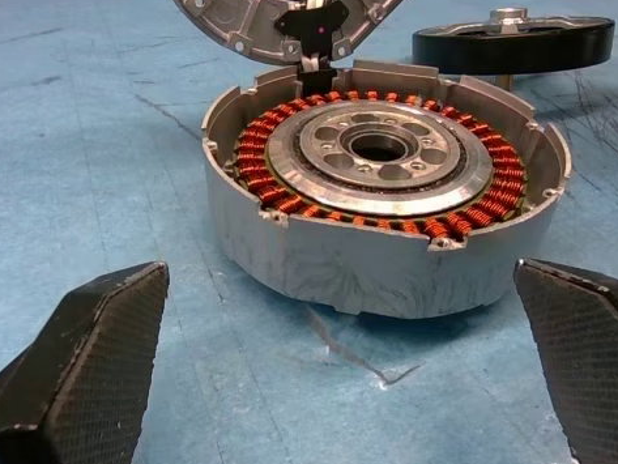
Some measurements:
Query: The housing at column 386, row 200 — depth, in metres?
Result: It's roughly 0.122 metres from the lens.
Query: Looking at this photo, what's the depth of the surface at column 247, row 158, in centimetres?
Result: Close to 13.9 centimetres.
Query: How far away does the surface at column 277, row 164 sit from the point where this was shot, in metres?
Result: The camera is 0.134 metres from the surface at column 277, row 164.
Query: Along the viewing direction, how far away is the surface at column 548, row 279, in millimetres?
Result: It's 89 millimetres away.
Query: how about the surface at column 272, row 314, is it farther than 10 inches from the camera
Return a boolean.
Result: false
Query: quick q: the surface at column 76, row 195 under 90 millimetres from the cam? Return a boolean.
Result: false
